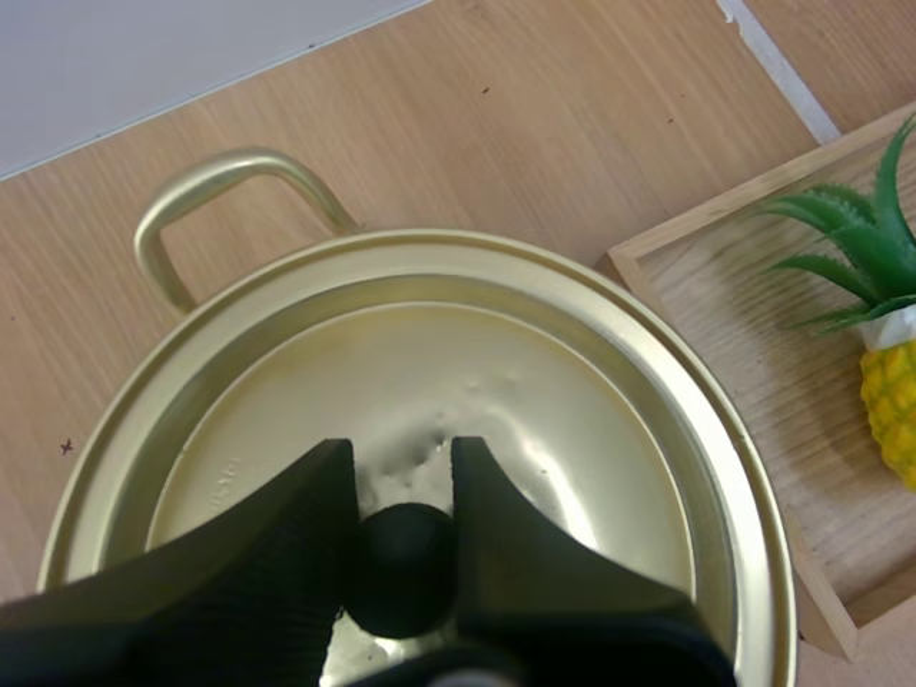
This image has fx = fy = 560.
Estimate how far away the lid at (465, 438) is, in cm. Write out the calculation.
Physical size ≈ 16.6 cm
Edge pixels: (122, 390), (767, 482)
Size in the image = sqrt((767 - 122)^2 + (482 - 390)^2) = 652 px
Distance = focal length * physical size / size in the image = 560 * 16.6 / 652 = 14.3 cm
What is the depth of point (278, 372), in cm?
15.0
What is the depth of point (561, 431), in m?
0.146
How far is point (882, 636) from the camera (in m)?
0.184
